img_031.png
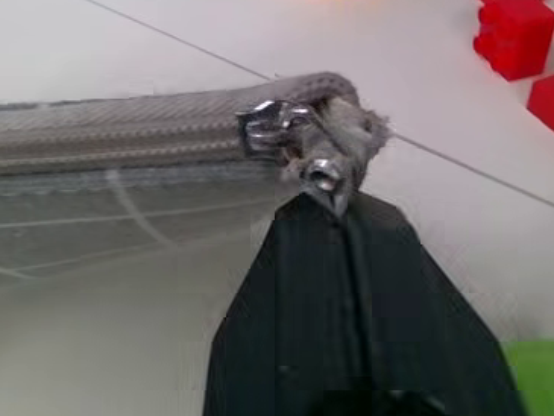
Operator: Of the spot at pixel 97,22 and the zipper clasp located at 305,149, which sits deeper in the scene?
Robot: the spot at pixel 97,22
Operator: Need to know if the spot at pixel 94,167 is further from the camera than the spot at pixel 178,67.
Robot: no
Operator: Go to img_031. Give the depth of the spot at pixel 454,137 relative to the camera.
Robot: 25.0 cm
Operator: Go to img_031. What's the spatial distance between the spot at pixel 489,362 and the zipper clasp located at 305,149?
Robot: 3.5 cm
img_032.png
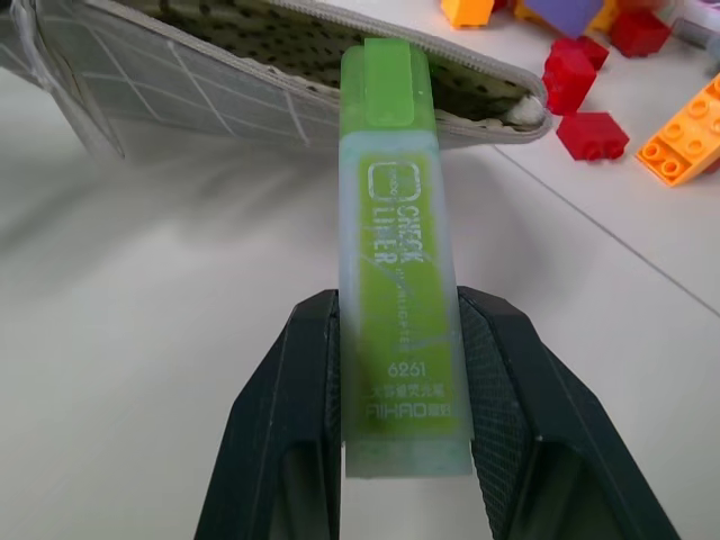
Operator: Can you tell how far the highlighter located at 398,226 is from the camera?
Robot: 9.3 cm
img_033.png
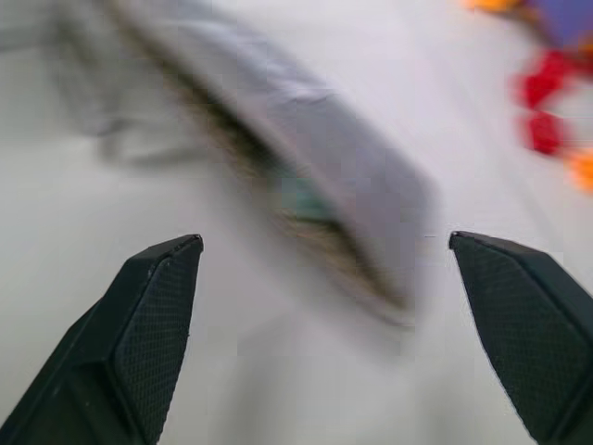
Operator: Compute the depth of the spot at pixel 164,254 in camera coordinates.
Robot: 7.8 cm
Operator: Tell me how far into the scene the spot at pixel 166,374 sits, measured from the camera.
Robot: 7.4 cm
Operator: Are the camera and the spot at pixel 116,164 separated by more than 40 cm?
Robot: no
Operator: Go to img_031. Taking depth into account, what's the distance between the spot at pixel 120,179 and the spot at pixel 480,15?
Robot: 24.1 cm
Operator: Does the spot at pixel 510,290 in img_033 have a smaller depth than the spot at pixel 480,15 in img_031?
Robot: yes
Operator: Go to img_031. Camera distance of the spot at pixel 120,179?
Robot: 8.2 cm
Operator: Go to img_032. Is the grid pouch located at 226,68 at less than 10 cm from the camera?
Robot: no
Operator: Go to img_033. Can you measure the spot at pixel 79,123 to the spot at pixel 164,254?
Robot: 13.3 cm
